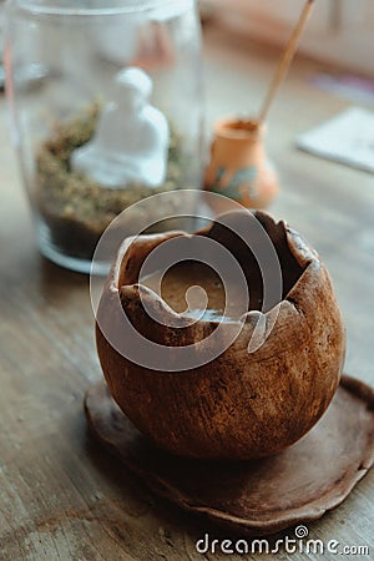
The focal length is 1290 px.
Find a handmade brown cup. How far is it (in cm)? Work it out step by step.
Position in the image: (236, 375)
Endpoints: (106, 375), (343, 330)
Apparent span = √((343 - 106)² + (375 - 330)²) = 241 px
Real span ≈ 10.0 cm
Distance = focal length · real span / apparent span = 1290 · 10.0 / 241 = 53.5 cm
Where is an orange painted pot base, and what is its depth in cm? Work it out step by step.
Position in the image: (241, 165)
Endpoints: (226, 119), (254, 207)
Apparent span = √((254 - 226)² + (207 - 119)²) = 92 px
Real span ≈ 5.6 cm
Distance = focal length · real span / apparent span = 1290 · 5.6 / 92 = 78.5 cm
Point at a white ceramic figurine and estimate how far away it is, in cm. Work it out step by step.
Position in the image: (126, 137)
Endpoints: (114, 188), (142, 71)
Apparent span = √((142 - 114)² + (188 - 71)²) = 120 px
Real span ≈ 6.9 cm
Distance = focal length · real span / apparent span = 1290 · 6.9 / 120 = 74.2 cm
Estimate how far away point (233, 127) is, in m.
0.799
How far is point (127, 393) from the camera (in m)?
0.549
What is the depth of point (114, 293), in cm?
54.6
